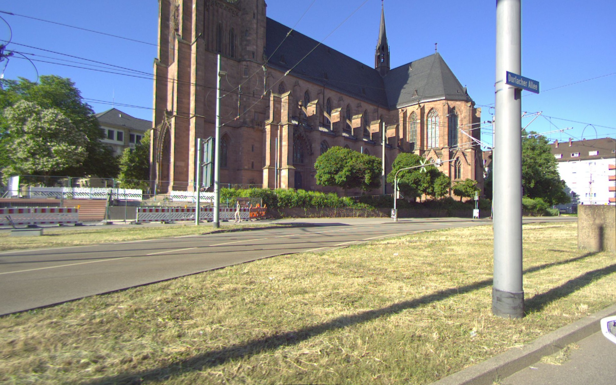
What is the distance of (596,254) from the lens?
9831mm

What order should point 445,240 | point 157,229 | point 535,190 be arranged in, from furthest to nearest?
point 535,190 → point 157,229 → point 445,240

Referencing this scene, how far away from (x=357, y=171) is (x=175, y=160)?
72.0ft

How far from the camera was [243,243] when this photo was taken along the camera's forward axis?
1179cm

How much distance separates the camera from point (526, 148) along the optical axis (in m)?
61.6

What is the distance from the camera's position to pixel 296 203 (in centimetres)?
3325

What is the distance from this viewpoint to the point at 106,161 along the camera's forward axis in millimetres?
45667

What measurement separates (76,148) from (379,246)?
42033 millimetres

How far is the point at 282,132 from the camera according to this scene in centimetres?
4225

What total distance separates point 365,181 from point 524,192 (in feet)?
181

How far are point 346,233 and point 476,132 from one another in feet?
180

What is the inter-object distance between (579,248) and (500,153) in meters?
10.9

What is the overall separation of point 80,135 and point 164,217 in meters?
28.1

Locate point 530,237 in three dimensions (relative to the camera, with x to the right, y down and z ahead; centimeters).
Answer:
(1160, 214, 1662)

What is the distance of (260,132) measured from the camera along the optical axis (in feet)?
148

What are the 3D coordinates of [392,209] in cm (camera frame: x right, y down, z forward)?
(872, 153, 3336)

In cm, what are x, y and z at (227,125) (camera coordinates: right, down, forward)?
(-1126, -903, 4313)

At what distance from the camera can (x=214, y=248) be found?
10.6m

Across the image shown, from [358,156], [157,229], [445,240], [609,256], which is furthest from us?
[358,156]

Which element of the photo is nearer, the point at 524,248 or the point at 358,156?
the point at 524,248

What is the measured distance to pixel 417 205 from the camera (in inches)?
1677

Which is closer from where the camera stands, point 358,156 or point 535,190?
point 358,156

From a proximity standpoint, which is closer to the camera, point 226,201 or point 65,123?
point 226,201
